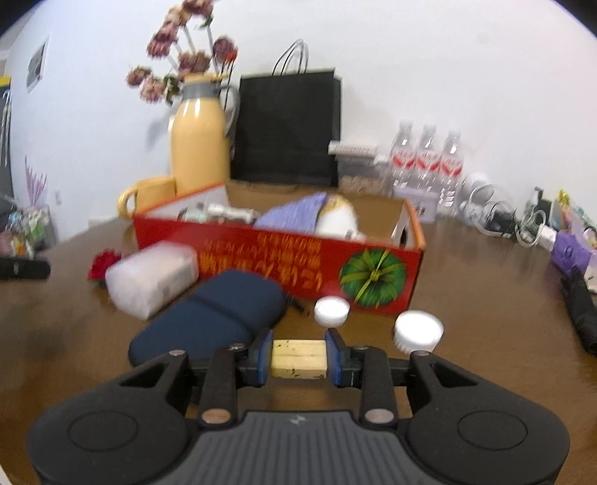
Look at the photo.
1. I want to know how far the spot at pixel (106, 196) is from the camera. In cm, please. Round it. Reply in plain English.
The spot at pixel (106, 196) appears at a camera distance of 101 cm.
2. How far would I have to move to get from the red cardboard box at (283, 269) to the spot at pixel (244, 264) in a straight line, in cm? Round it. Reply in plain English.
The vector from the red cardboard box at (283, 269) to the spot at pixel (244, 264) has a length of 4 cm.
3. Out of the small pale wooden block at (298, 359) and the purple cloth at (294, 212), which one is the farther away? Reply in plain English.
Of the pair the small pale wooden block at (298, 359) and the purple cloth at (294, 212), the one farther out is the purple cloth.
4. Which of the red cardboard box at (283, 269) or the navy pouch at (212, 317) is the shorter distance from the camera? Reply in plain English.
Between the red cardboard box at (283, 269) and the navy pouch at (212, 317), the one closer to the camera is the navy pouch.
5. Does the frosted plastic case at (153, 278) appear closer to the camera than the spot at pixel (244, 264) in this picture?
yes
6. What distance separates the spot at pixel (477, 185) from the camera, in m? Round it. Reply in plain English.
From the viewpoint of this photo, the spot at pixel (477, 185) is 0.55 m away.
